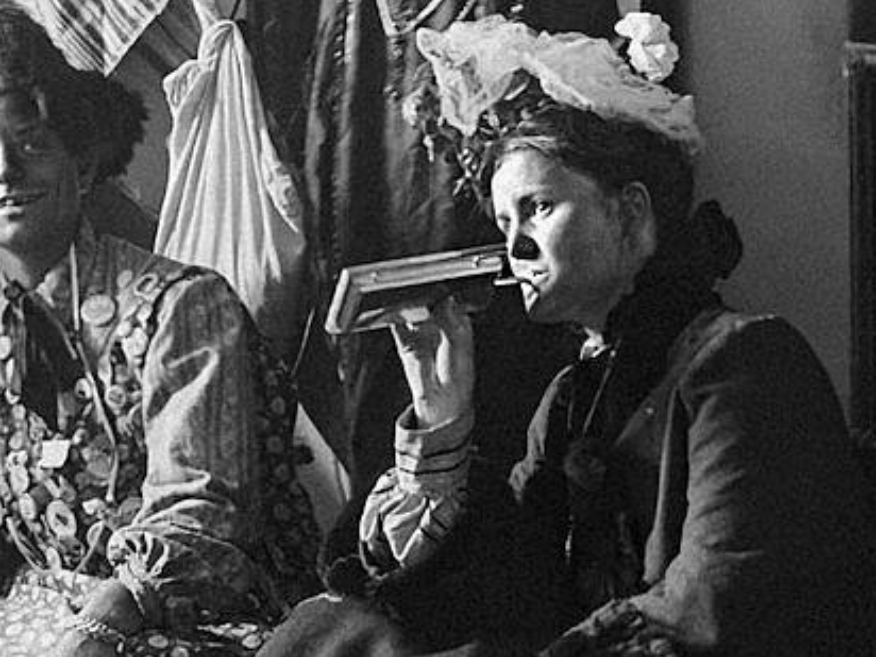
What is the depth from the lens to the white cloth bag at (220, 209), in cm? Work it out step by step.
Opposite edges: (220, 19), (287, 357)
Physical size parallel to the image plane ~ 36.3 cm
Apparent size = sqrt((287 - 220)**2 + (357 - 19)**2) = 345 px
Focal length ~ 3130 px
Depth = focal length * physical size / apparent size = 3130 * 36.3 / 345 = 329.3 cm
